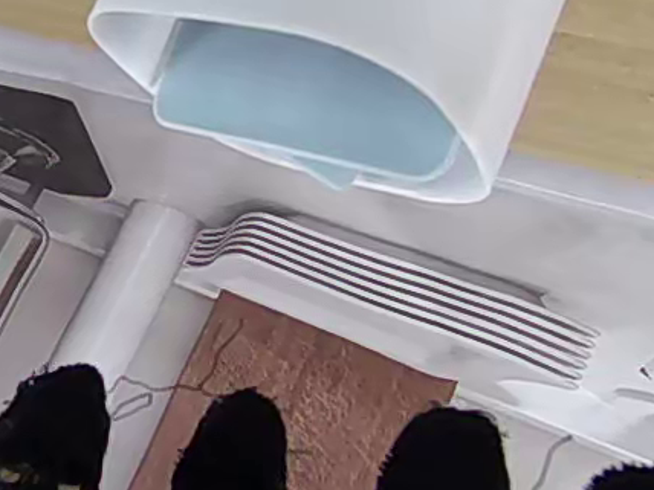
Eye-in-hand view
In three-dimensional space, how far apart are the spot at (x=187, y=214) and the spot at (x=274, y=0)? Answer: 47.0 centimetres.
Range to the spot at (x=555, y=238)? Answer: 54.6 centimetres.
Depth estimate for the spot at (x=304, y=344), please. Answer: 57.1 centimetres.
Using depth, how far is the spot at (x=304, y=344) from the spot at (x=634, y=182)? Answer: 21.4 centimetres.
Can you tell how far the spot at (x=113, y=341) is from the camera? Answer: 59.6 centimetres.
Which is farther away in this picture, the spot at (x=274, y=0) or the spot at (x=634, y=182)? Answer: The spot at (x=634, y=182).
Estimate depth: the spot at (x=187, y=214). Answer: 61.9 centimetres.
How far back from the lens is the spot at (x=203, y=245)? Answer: 60.7 centimetres.
